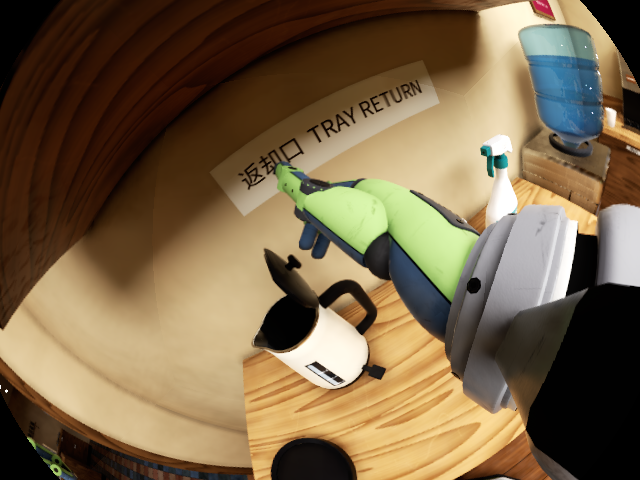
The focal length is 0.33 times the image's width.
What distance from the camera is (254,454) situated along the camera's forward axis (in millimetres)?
300

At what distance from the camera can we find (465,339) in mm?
40

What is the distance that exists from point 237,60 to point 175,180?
218 millimetres

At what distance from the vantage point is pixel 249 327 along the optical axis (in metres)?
0.497

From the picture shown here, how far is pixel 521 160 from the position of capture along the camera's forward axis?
47.4 cm

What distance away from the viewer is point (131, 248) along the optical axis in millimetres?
321

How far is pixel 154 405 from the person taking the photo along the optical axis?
0.644 metres

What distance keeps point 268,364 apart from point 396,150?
60.4 centimetres

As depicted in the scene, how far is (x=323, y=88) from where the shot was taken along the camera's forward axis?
28.8cm

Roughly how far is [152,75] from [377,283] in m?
0.578

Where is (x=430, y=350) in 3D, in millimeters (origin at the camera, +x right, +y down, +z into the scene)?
(217, 217, 341)

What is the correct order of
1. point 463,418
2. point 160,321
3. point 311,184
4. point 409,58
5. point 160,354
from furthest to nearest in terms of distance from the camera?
point 160,354 > point 160,321 > point 409,58 > point 463,418 > point 311,184

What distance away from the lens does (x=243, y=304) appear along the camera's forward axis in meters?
0.456

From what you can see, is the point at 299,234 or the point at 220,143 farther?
the point at 299,234

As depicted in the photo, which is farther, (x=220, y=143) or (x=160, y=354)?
(x=160, y=354)

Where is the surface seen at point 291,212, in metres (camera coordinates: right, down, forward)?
(-0.052, -0.050, 0.382)

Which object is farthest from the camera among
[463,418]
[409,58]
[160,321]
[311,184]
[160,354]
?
[160,354]

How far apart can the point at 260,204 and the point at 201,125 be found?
17.2cm

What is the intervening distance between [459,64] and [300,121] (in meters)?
0.409

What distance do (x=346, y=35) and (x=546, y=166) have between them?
0.689 metres

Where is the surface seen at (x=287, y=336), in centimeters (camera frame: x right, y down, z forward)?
(-6.8, 20.2, 41.3)

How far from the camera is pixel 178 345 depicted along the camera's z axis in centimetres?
47.6

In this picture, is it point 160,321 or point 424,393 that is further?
point 160,321
